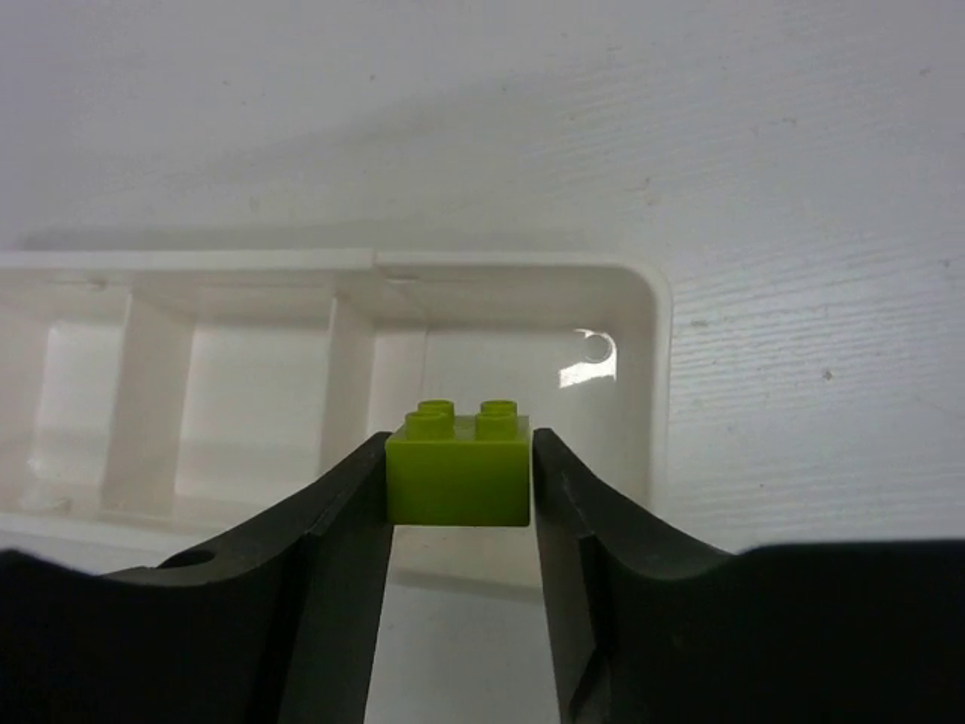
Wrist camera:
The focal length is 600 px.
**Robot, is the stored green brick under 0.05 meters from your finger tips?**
Yes.

